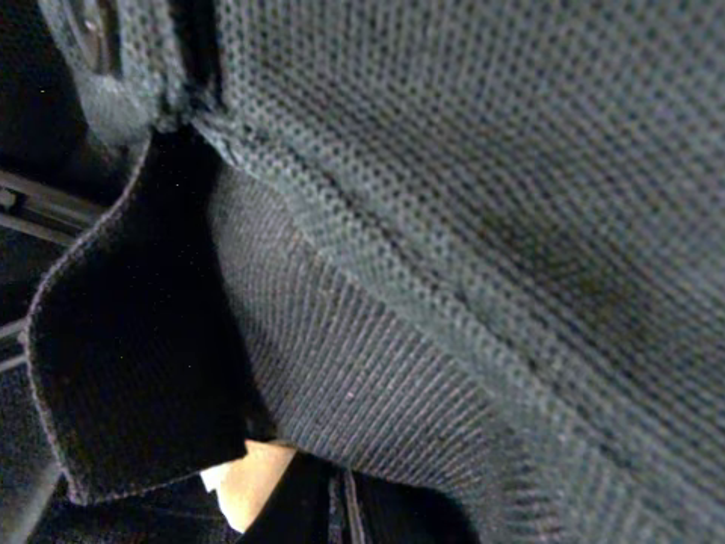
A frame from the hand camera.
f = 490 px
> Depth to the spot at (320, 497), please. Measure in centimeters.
6.9
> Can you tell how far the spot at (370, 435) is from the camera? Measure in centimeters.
7.2
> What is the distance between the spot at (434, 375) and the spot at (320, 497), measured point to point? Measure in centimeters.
2.4
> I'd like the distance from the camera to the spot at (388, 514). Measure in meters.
0.061
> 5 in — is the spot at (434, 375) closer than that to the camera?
yes
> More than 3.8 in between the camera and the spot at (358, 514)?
no
